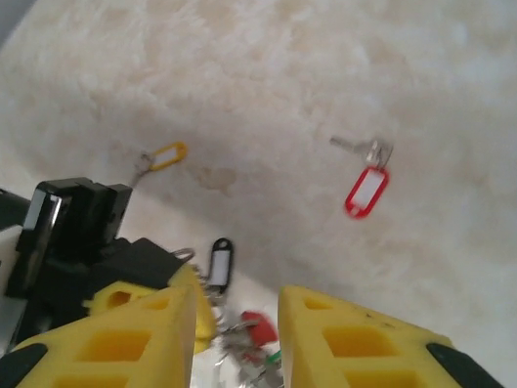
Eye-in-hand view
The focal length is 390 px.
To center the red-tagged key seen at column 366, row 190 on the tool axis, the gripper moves 10.9 cm right and 9.0 cm down.
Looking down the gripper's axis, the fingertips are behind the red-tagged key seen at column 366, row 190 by 20.5 cm.
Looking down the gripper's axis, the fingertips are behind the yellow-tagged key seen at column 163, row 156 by 30.6 cm.
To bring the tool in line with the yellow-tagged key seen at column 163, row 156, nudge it left.
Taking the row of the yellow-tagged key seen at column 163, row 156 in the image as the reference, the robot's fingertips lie below it.
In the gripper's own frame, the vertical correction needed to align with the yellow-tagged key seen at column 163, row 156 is 10.7 cm down.
